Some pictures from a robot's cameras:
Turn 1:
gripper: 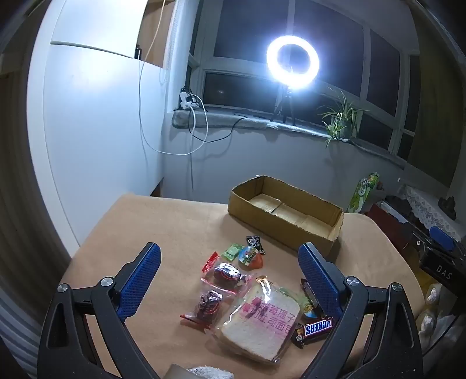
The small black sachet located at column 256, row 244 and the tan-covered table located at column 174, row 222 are eighteen centimetres apart.
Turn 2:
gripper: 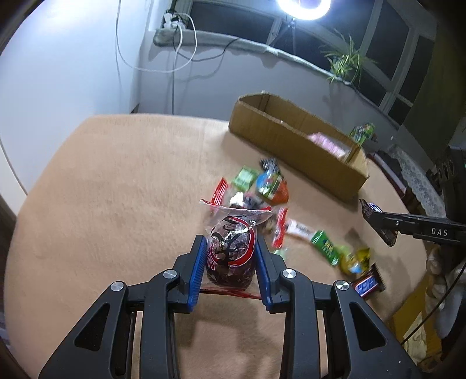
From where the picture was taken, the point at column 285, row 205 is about twenty-two centimetres away.
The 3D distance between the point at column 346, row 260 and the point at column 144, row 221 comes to twenty-two centimetres.
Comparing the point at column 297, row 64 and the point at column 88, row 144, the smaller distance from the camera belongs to the point at column 88, row 144.
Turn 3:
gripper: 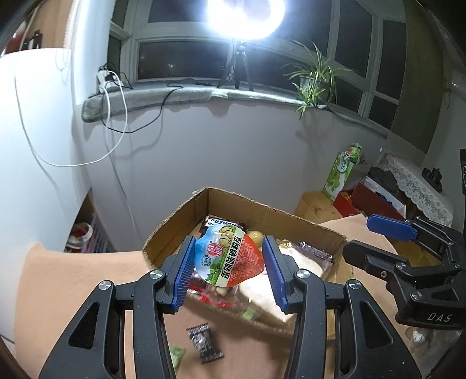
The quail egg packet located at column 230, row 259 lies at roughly ten centimetres from the camera.
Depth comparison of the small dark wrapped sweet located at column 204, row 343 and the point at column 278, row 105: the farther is the point at column 278, row 105.
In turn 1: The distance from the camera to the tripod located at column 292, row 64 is sixty-six centimetres.
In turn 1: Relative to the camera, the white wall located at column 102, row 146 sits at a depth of thirty-three centimetres.
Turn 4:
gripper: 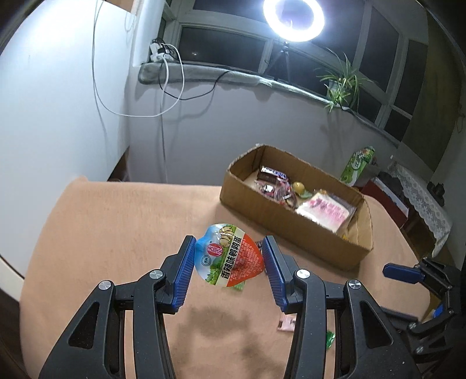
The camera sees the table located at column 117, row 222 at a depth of twenty-two centimetres.
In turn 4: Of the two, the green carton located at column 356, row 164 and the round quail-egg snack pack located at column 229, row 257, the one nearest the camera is the round quail-egg snack pack.
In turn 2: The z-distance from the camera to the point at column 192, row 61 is fifty-three centimetres.
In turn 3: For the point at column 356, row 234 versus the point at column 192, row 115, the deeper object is the point at column 192, row 115.
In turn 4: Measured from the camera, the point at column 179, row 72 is forty-eight centimetres away.
